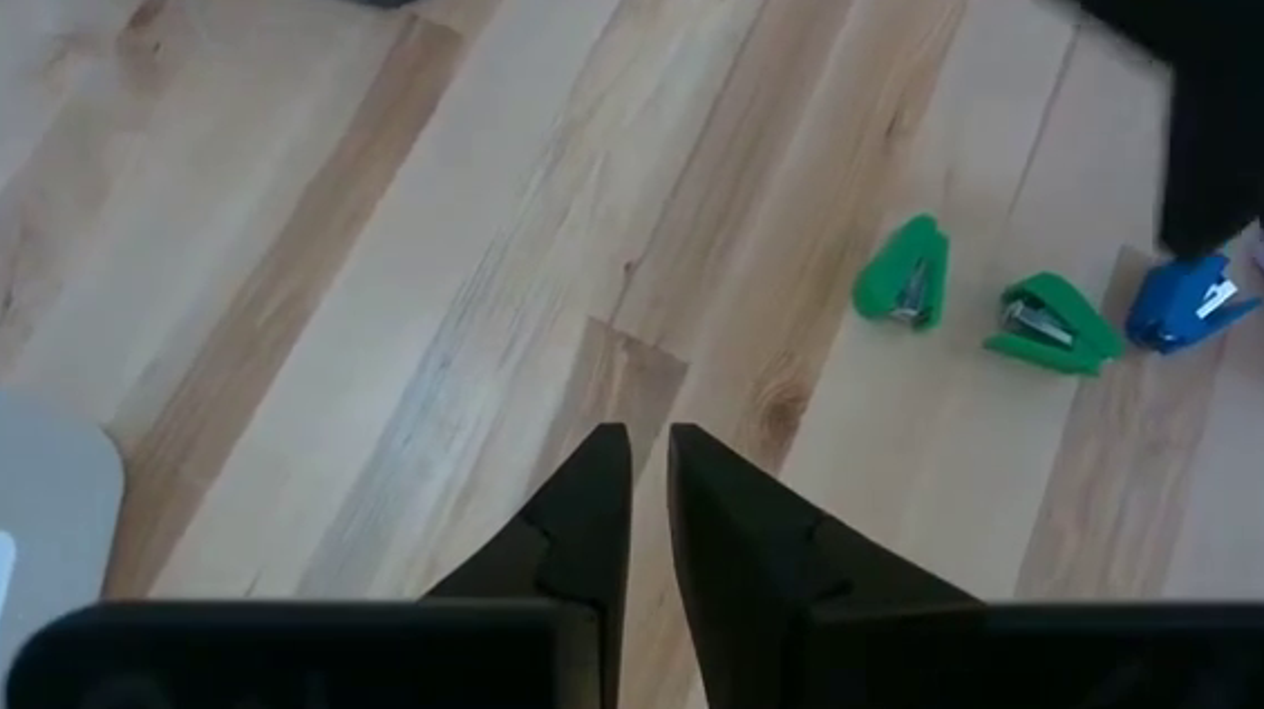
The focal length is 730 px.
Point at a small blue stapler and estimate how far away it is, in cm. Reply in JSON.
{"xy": [1184, 312], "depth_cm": 25.2}
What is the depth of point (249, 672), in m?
0.036
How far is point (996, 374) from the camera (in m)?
0.263
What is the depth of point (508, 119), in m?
0.285
